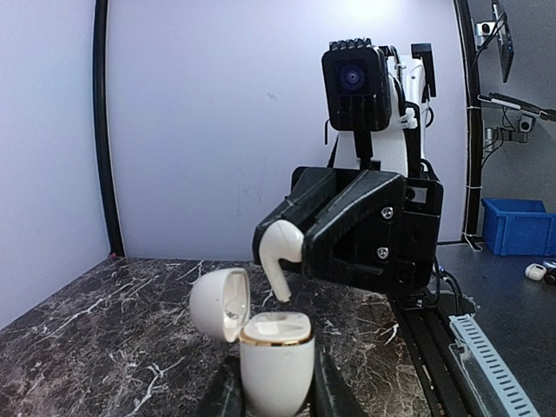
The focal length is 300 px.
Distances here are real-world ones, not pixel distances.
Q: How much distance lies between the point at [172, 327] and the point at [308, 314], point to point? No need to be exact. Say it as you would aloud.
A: Twenty-three centimetres.
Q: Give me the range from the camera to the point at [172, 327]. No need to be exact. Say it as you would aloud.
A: Forty-five centimetres.
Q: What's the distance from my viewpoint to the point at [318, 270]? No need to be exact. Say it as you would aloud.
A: Eleven centimetres.
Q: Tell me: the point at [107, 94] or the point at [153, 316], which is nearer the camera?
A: The point at [153, 316].
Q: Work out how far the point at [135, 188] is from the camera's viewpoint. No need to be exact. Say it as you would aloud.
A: Eighty centimetres.
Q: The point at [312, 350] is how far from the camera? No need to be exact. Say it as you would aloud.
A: Eight centimetres.
